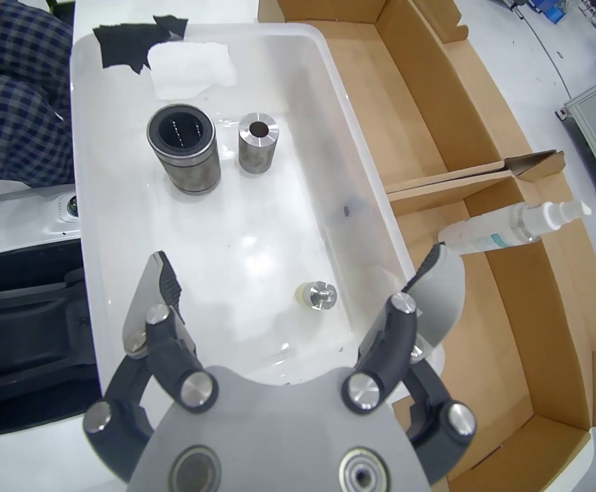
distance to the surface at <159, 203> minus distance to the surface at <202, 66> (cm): 3
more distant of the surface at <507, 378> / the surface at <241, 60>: surface at <507, 378>
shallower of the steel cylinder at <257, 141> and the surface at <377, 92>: steel cylinder at <257, 141>
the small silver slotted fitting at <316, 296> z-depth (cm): 19
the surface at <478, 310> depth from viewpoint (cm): 27
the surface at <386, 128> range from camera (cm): 31
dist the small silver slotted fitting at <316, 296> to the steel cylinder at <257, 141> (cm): 15
